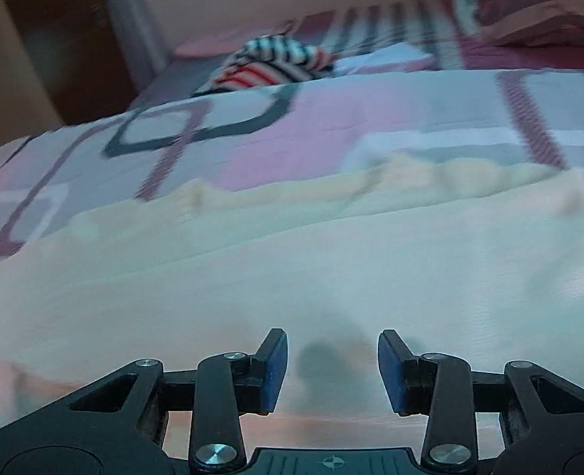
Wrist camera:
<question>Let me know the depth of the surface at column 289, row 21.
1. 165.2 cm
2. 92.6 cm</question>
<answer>1.</answer>
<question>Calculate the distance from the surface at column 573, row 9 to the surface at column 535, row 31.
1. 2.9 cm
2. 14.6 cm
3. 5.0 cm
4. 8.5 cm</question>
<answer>2.</answer>
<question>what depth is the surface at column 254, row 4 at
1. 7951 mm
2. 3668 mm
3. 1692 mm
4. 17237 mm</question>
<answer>3.</answer>
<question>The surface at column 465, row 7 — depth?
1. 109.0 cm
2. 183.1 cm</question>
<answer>1.</answer>
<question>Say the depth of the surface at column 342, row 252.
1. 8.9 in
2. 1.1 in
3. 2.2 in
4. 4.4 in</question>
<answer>1.</answer>
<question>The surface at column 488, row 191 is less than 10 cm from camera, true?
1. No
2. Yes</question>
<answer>1.</answer>
